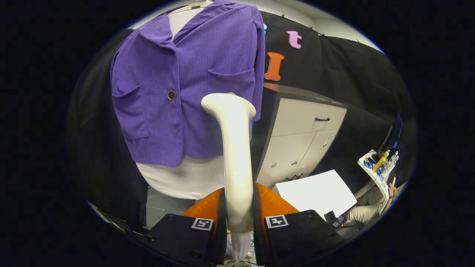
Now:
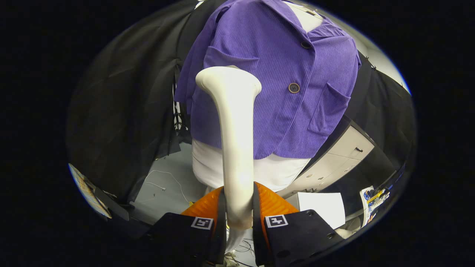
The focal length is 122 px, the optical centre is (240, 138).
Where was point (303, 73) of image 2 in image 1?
[173, 78]
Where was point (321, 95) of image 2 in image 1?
[207, 85]
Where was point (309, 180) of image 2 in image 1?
[279, 169]
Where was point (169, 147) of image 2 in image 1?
hidden
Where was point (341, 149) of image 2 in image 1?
[292, 127]
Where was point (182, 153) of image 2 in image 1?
hidden
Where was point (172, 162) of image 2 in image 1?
hidden
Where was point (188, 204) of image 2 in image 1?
hidden
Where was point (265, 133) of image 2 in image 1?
[169, 142]
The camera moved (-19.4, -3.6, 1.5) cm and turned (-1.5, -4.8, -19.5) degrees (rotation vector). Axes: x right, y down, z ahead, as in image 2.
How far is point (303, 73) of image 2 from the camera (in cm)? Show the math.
Same point in image 1: (173, 78)
Lens distortion: too large to triangulate
Depth ≈ 18.9 cm
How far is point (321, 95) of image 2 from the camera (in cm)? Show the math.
Same point in image 1: (207, 85)
Lens distortion: too large to triangulate
Depth ≈ 22.4 cm
